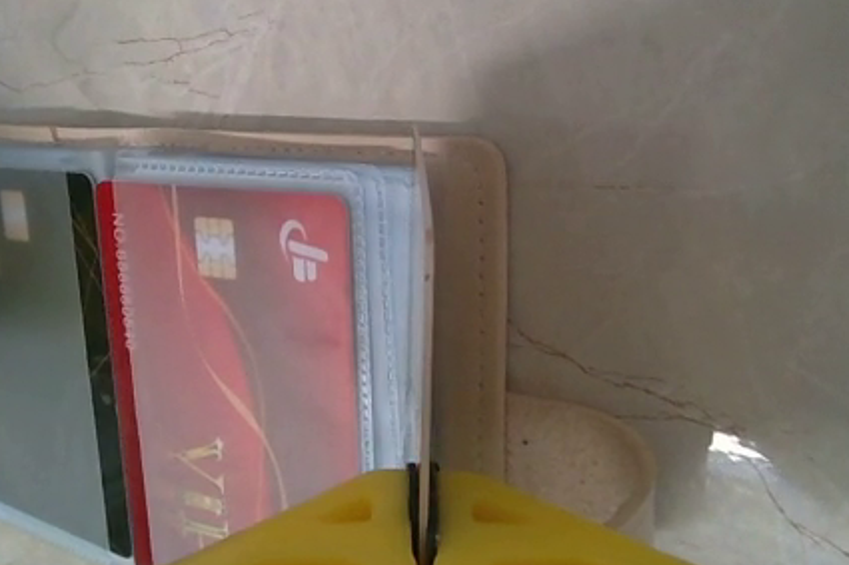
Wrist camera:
**If the thin card at pixel (418,316) rolls and bumps the red card at pixel (232,354), does the red card at pixel (232,354) get pushed right or left as the camera sees it?**
left

**If you widened the canvas to add room next to the thin card at pixel (418,316) on the side away from the red card at pixel (232,354), which edge would you extend, left or right?**
right

